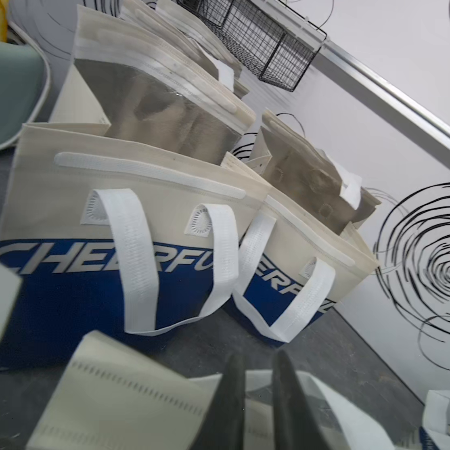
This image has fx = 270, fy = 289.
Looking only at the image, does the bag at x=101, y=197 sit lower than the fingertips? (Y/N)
N.
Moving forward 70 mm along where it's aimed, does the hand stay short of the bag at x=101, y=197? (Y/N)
Y.
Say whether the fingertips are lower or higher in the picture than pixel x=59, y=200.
The fingertips are lower in the picture.
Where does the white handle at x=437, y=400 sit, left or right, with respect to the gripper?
The white handle at x=437, y=400 is positioned to the gripper's right.
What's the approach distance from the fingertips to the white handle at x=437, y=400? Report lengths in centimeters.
Counting only the direction the gripper points, the white handle at x=437, y=400 is ahead of the jaw tips by 15.2 cm.
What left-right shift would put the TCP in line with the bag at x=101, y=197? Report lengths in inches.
Laterally, the bag at x=101, y=197 lies away from the gripper tips by 4.3 in to the left.
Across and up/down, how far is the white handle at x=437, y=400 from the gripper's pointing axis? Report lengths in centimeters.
To center the white handle at x=437, y=400 on the tool axis, the gripper moves 23.3 cm to the right and 28.0 cm down.
